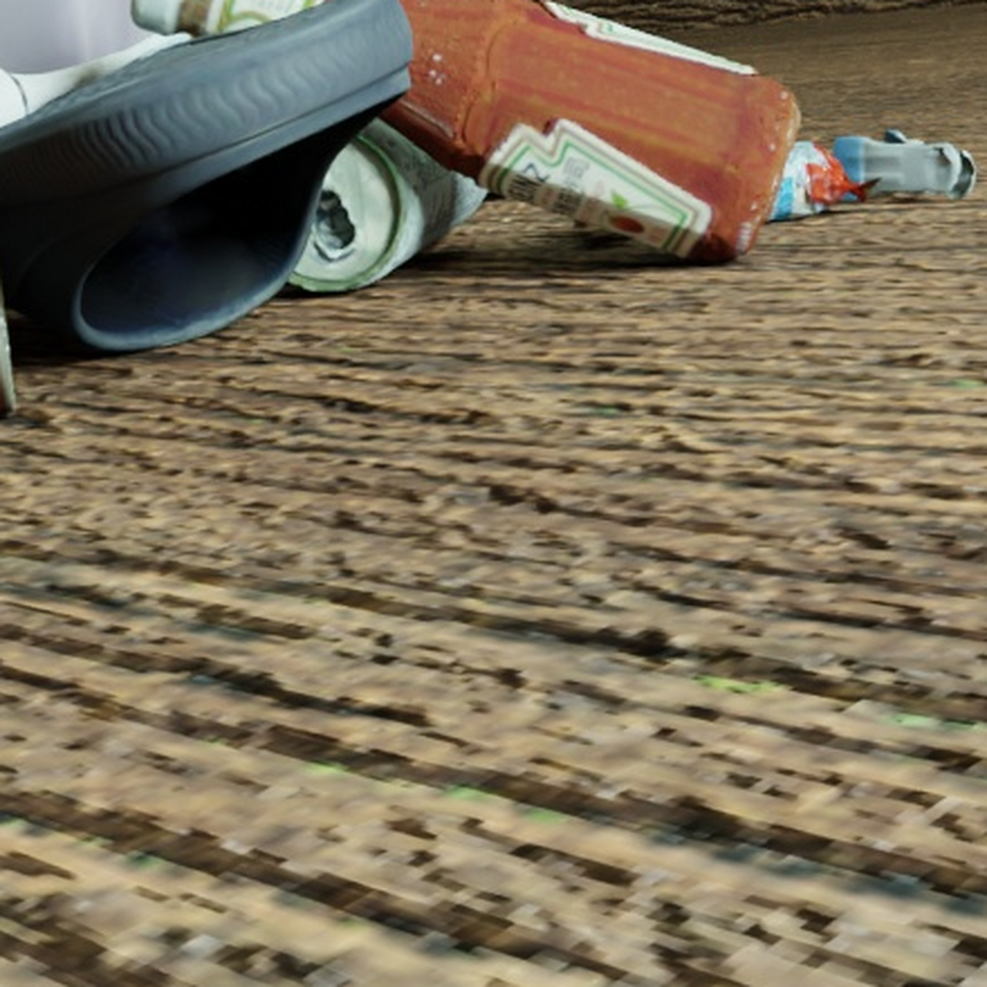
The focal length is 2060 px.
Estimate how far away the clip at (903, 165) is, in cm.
72.9
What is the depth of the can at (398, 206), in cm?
72.4
